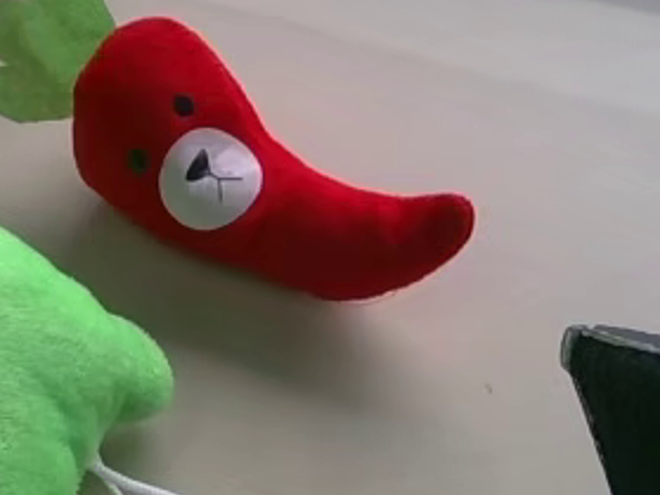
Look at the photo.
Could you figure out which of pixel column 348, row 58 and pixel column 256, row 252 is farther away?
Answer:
pixel column 348, row 58
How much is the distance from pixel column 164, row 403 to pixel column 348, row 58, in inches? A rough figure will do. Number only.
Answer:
6
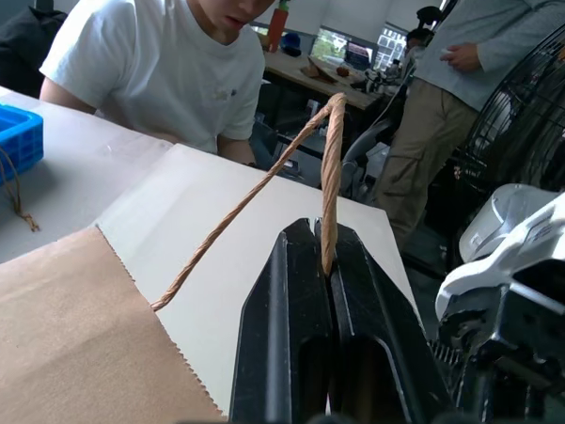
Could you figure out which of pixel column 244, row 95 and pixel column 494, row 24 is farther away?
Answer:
pixel column 494, row 24
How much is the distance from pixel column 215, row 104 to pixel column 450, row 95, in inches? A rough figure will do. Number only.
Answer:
34
